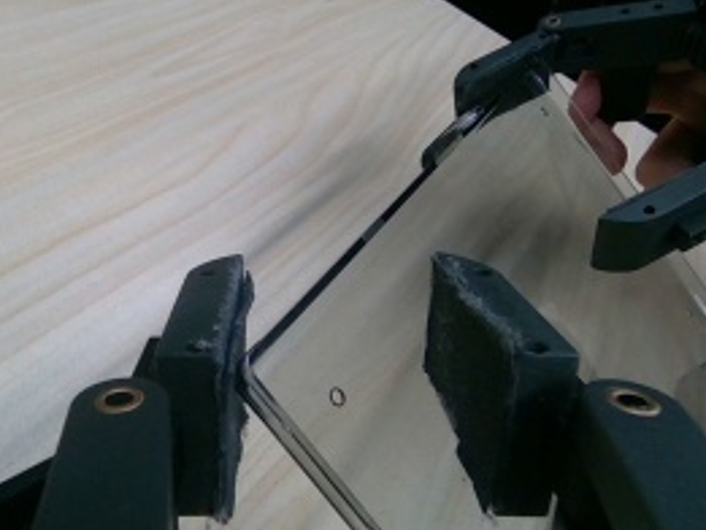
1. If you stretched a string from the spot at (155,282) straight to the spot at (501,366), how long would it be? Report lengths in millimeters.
145 mm
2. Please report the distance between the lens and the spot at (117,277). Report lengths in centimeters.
18.7 cm
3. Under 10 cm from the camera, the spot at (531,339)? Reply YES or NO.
YES
